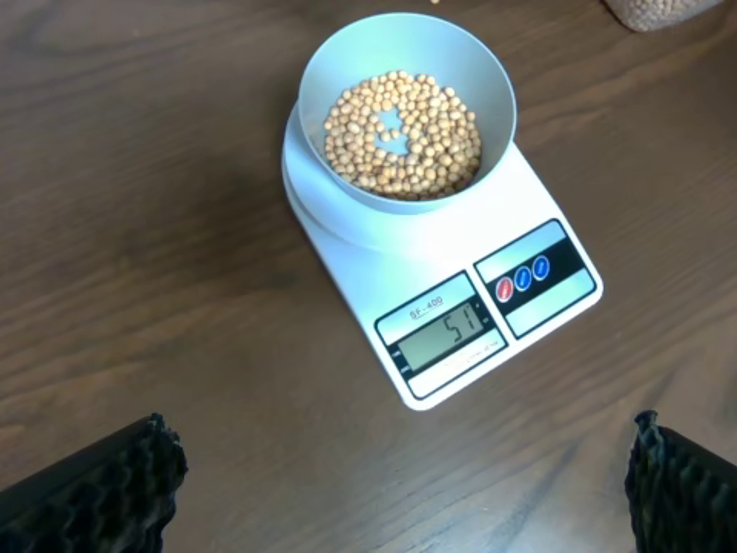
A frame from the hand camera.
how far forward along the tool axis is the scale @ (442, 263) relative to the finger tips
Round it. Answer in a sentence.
The fingertips would draw level with the scale @ (442, 263) after a forward move of 21 cm.
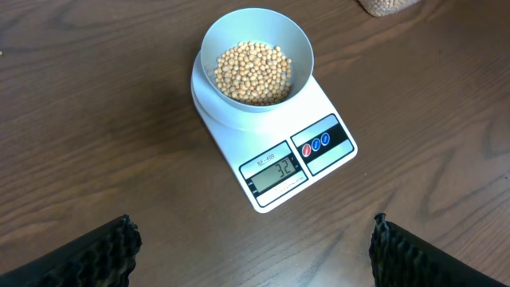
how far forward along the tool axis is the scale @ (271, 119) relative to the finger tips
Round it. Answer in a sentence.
The fingertips would draw level with the scale @ (271, 119) after a forward move of 22 cm.
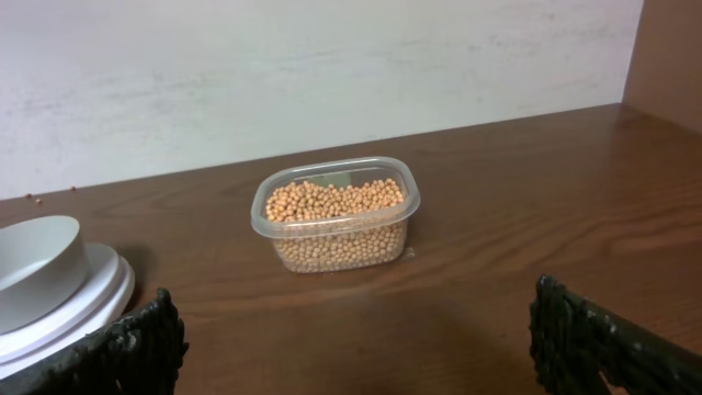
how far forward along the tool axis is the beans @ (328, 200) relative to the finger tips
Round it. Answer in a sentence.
The fingertips would draw level with the beans @ (328, 200) after a forward move of 26 cm.
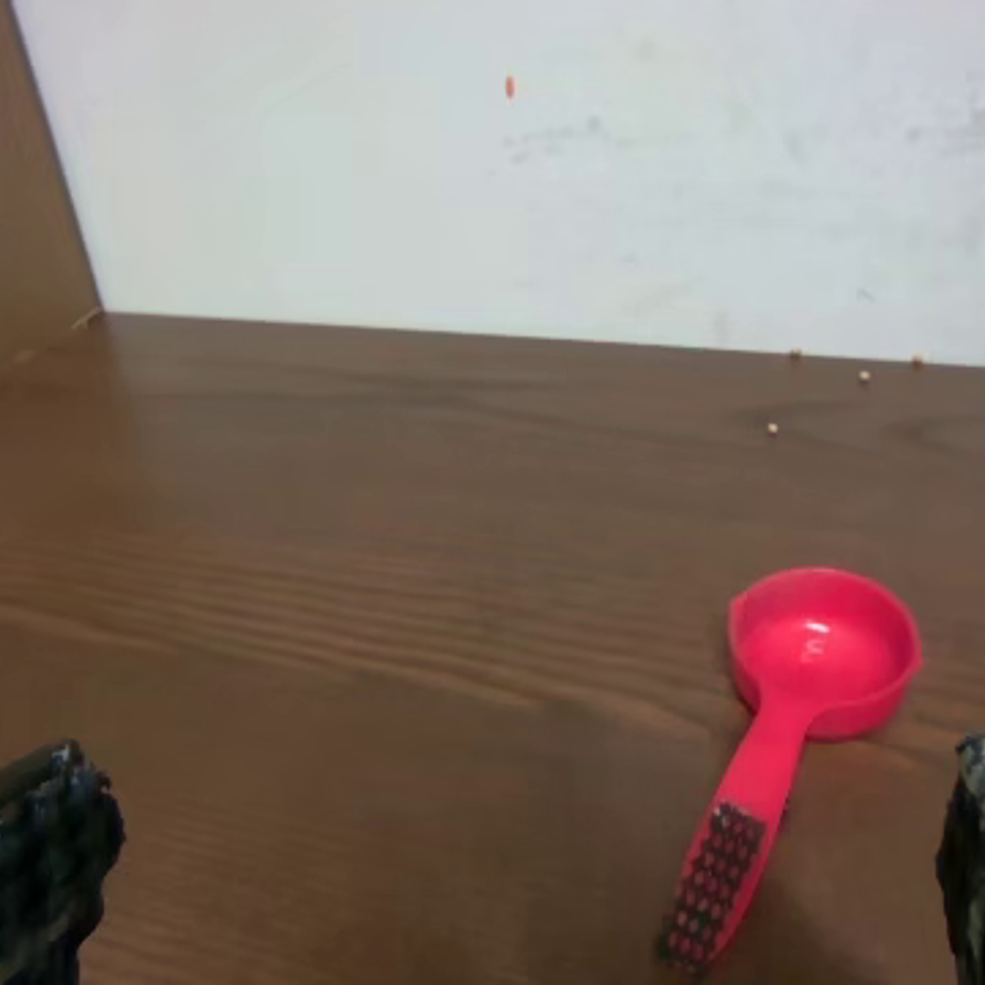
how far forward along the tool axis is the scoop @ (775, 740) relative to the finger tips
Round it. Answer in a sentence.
The fingertips would draw level with the scoop @ (775, 740) after a forward move of 15 cm.
